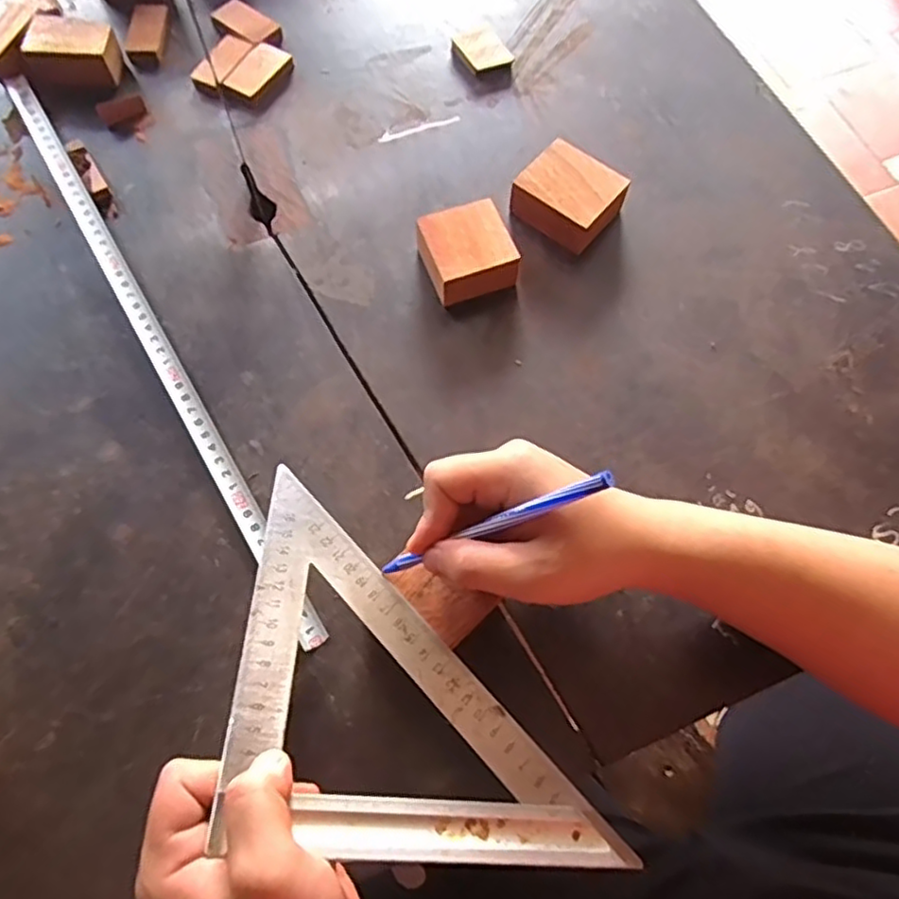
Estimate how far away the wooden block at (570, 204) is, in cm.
46.2
